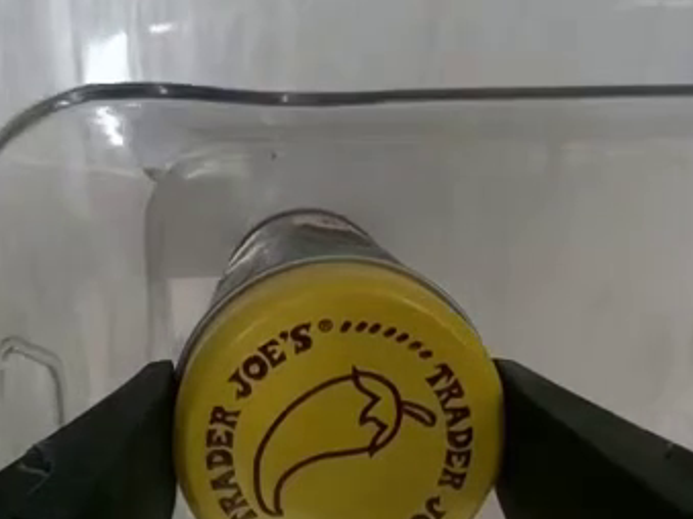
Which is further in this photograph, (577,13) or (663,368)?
(663,368)

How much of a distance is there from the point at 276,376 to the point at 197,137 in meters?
0.127

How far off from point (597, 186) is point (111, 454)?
0.182m

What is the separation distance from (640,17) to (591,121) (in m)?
0.032

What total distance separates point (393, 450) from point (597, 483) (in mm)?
28

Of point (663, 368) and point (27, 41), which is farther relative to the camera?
point (663, 368)

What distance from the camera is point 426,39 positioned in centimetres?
20.1

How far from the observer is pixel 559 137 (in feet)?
0.689

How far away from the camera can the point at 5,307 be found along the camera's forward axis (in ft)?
0.663

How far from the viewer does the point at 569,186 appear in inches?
8.39

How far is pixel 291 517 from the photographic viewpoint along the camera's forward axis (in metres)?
0.094

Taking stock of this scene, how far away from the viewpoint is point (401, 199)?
0.208m

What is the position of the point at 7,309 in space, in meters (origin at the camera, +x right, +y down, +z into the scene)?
(-0.108, 0.016, 0.202)

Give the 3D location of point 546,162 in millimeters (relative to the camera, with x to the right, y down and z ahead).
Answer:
(60, -29, 211)

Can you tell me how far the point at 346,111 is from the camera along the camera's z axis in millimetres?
202

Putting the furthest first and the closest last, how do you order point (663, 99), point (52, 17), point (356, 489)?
1. point (663, 99)
2. point (52, 17)
3. point (356, 489)

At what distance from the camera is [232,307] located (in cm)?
9.2
